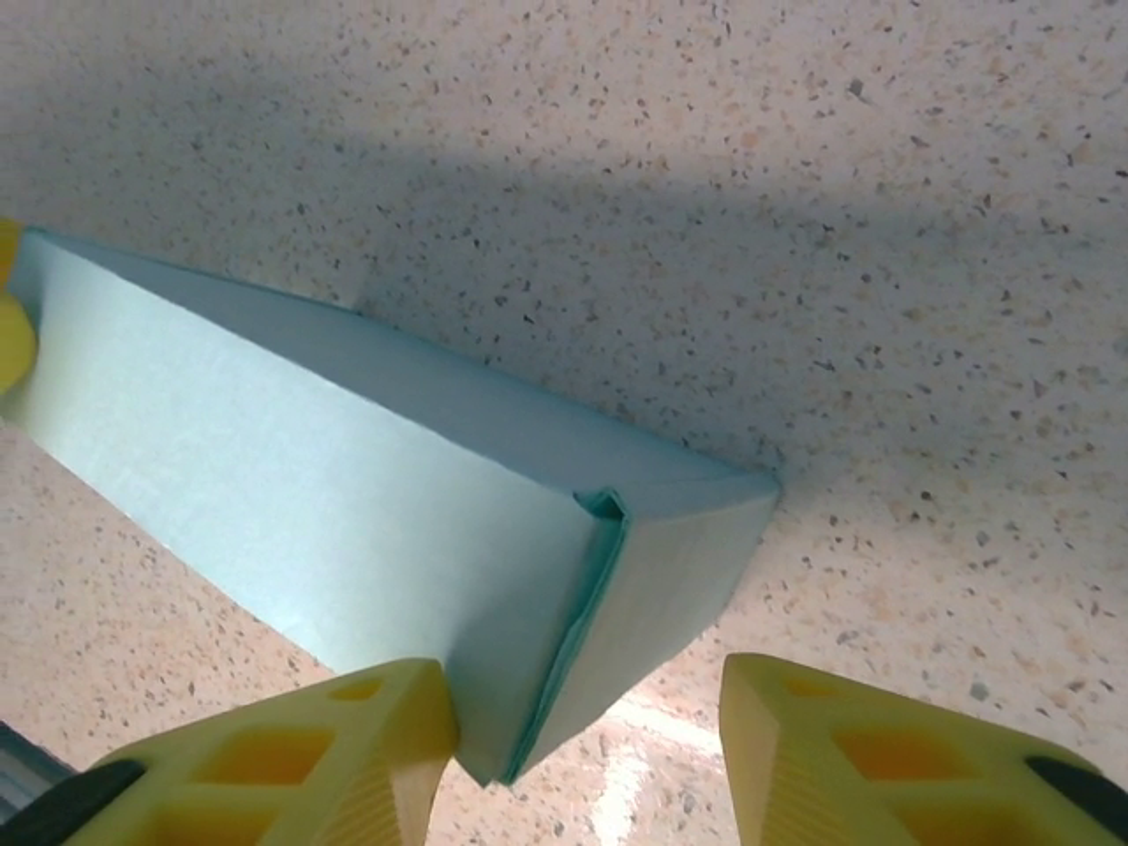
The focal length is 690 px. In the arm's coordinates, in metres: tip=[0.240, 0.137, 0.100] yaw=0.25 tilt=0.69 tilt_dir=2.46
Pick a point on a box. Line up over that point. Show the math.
Box: pixel (300, 459)
Going straight down, the gripper lands at: (576, 686)
Gap right in the image ≈ -0.043 m
Gap up in the image ≈ 0.032 m
Image right, in the arm's axes = (cos(yaw), sin(yaw)) = (cos(0.25), sin(0.25)) = (0.969, 0.247)
Image up, in the arm's axes = (-sin(yaw), cos(yaw)) = (-0.247, 0.969)
Move = gap right × image right + gap up × image up = -0.043 × (0.969, 0.247) + 0.032 × (-0.247, 0.969) = (-0.050, 0.020) m
New position = tip + move = (0.240, 0.137) + (-0.050, 0.020) = (0.190, 0.157) m
Length of the move = √((-0.050)² + 0.020²) = 0.054 m
Already lined up (within 0.02 m)? 0.054 ≥ 0.02, so no
